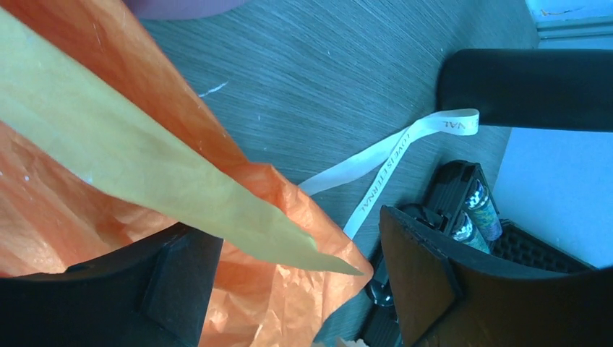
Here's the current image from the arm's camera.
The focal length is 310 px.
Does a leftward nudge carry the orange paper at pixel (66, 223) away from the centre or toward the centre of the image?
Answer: Away from the centre
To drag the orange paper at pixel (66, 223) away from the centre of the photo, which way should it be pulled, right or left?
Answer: Left
